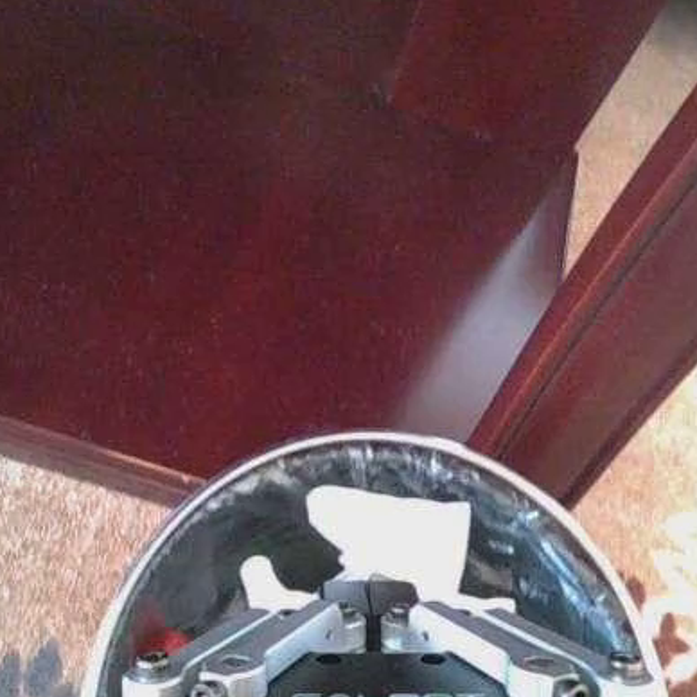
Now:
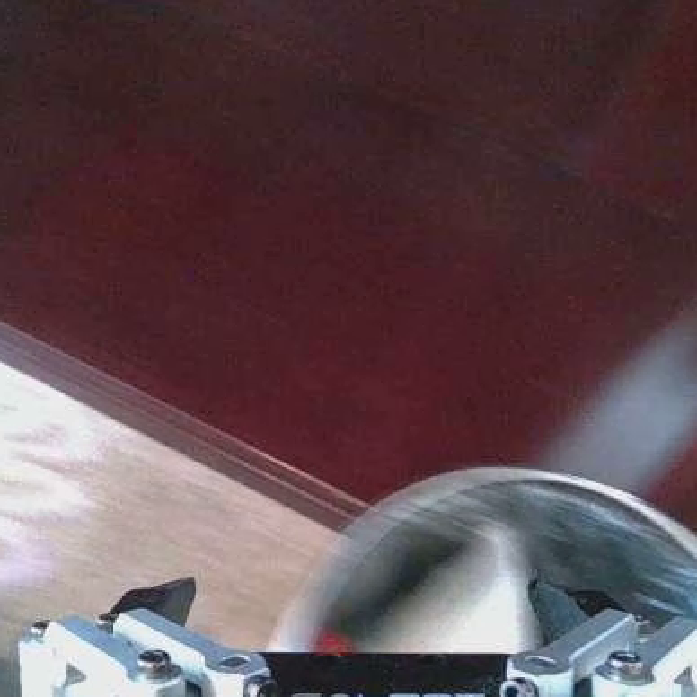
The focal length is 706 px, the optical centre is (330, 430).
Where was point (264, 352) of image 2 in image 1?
[73, 333]
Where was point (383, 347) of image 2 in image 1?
[205, 309]
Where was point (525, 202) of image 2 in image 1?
[340, 134]
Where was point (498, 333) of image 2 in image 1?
[327, 278]
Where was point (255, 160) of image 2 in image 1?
[37, 117]
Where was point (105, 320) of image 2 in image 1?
out of view
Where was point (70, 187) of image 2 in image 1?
out of view
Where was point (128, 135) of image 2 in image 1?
out of view
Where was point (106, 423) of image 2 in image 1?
out of view
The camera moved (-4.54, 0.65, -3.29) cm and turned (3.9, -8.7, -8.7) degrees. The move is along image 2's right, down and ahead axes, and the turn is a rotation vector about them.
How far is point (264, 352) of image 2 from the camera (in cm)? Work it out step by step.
Match in image 1: (73, 333)
Lens distortion: small
With the camera's turn undone = (73, 333) rotated by (-3.9, 8.7, 8.7) degrees = (203, 356)
Shift in x = 203 - 264 = -61 px
Pixels from centre = 203 - 330 = -127 px
Depth = (focal length * move right - pixels from centre * move ahead) / shift = (706 * (-4.54) - (-127) * (-3.29)) / (-61) = (-3205.24 - 417.83) / (-61) = -3623.07 / (-61) = 59.4 cm
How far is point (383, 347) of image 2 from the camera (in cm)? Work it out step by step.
Match in image 1: (205, 309)
Lens distortion: small
With the camera's turn undone = (205, 309) rotated by (-3.9, 8.7, 8.7) degrees = (329, 350)
Shift in x = 329 - 383 = -54 px
Pixels from centre = 329 - 330 = -1 px
Depth = (focal length * move right - pixels from centre * move ahead) / shift = (706 * (-4.54) - (-1) * (-3.29)) / (-54) = (-3205.24 - 3.29) / (-54) = -3208.53 / (-54) = 59.4 cm
